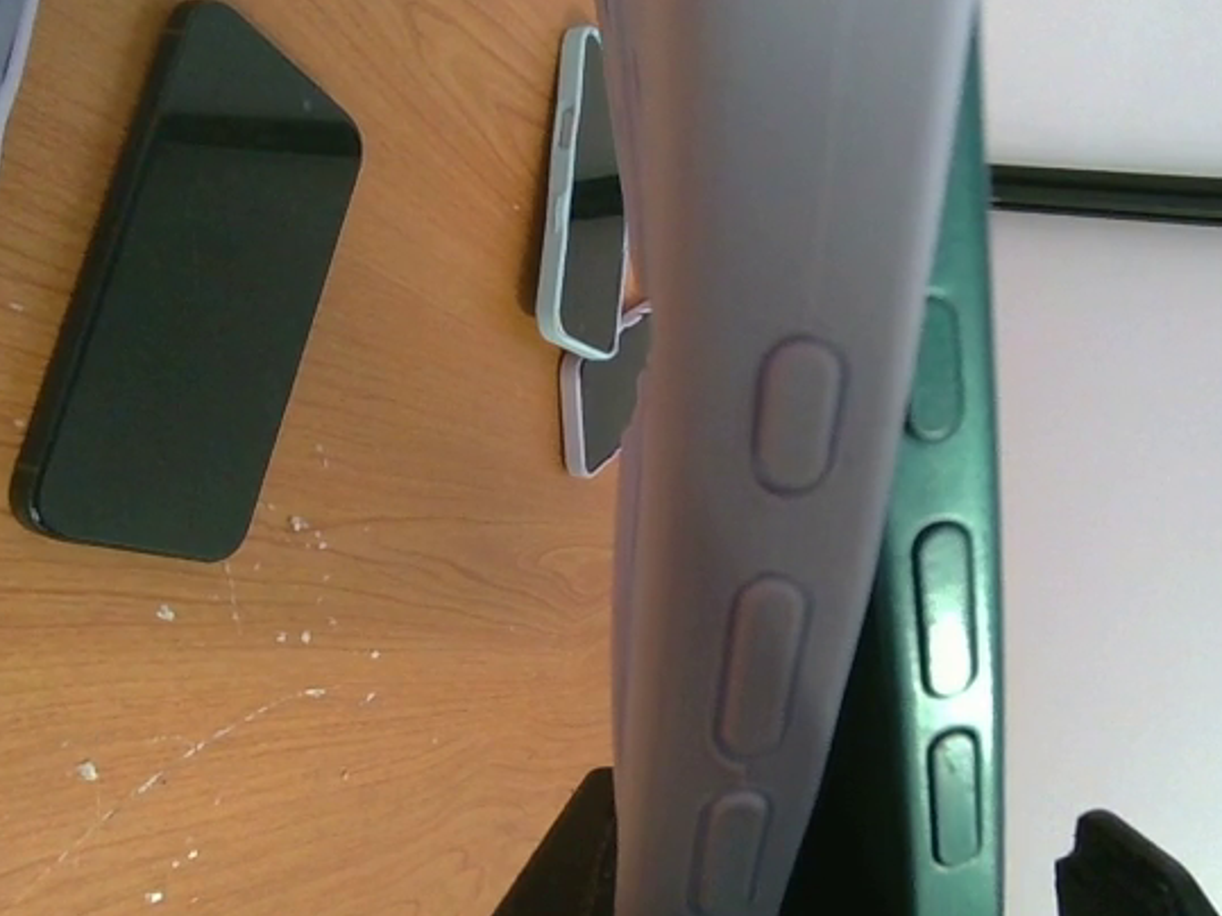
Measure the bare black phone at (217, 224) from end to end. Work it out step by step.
Real span ≈ 14.7 cm
Endpoints: (117, 546), (273, 46)
Apparent span = √((273 - 117)² + (546 - 46)²) = 524 px
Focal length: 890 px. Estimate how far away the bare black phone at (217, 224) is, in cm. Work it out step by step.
Distance from the camera = focal length × real span / apparent span = 890 × 14.7 / 524 = 25.0 cm
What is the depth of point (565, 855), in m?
0.071
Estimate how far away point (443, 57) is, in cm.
33.6
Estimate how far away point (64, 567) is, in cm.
22.8
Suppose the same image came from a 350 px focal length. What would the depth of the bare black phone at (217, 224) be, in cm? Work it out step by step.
Distance from the camera = focal length × real span / apparent span = 350 × 14.7 / 524 = 9.8 cm
